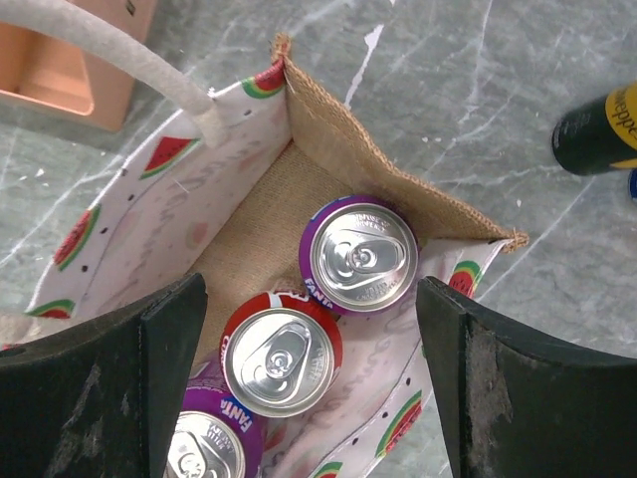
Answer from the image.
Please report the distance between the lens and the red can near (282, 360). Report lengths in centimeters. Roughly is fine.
It's 19 cm away.
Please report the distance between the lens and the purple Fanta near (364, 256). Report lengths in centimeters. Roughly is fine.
It's 19 cm away.
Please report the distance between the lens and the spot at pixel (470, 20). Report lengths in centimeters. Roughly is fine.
It's 32 cm away.
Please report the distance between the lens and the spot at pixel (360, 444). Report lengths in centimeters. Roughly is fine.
It's 19 cm away.
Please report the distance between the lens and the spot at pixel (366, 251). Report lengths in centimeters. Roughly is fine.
It's 19 cm away.
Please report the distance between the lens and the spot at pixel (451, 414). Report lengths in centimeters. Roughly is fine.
It's 11 cm away.
